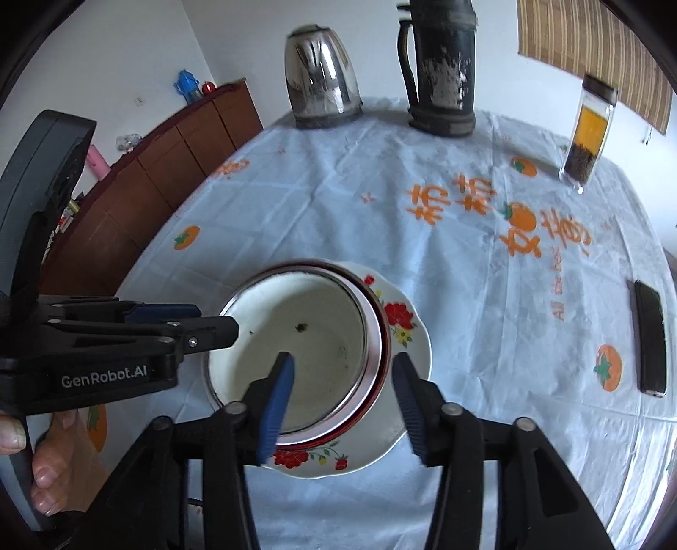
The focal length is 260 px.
Which of the brown wooden cabinet seen at <161, 178> or the white ceramic plate seen at <413, 343> is the shorter distance from the camera? Reply in plain English. -> Closer: the white ceramic plate
Which of the point at <513, 188> or the shiny steel kettle seen at <322, 85> is the shorter distance from the camera? Reply in plain English. -> Closer: the point at <513, 188>
Which of the point at <418, 228> or the point at <188, 93> is the shorter distance from the camera? Reply in plain English. -> Closer: the point at <418, 228>
